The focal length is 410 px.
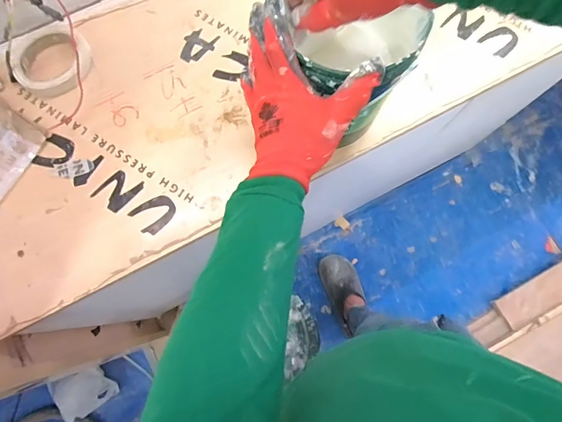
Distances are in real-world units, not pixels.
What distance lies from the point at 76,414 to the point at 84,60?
3.661 feet

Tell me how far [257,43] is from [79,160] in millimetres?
343

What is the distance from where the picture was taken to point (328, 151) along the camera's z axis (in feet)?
1.31

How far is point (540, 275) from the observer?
55.14 inches

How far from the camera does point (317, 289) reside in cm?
144.8

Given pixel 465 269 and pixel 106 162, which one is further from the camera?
pixel 465 269

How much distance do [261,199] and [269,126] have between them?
0.262 ft

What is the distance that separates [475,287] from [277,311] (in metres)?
1.30

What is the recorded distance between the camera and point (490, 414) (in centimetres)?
24.7

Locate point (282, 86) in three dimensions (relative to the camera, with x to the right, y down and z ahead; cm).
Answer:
(0.1, -12.2, 39.5)

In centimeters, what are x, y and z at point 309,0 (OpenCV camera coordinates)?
(2.7, -19.9, 38.0)

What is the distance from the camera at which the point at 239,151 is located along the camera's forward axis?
1.965ft

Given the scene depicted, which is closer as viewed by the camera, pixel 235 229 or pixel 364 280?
pixel 235 229

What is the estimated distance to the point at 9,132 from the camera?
595mm

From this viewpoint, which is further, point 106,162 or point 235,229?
point 106,162

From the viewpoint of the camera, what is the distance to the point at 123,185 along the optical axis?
0.59 meters

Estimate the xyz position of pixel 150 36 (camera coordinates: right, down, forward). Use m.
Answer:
(-0.209, -0.279, 0.640)

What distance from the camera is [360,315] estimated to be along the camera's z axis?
4.061 feet

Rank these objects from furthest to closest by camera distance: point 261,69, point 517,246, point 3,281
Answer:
point 517,246
point 3,281
point 261,69

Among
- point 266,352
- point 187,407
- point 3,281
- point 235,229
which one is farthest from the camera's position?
point 3,281

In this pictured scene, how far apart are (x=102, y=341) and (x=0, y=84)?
3.008 feet

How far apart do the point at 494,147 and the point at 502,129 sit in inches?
3.56

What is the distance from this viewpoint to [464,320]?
141.5 centimetres
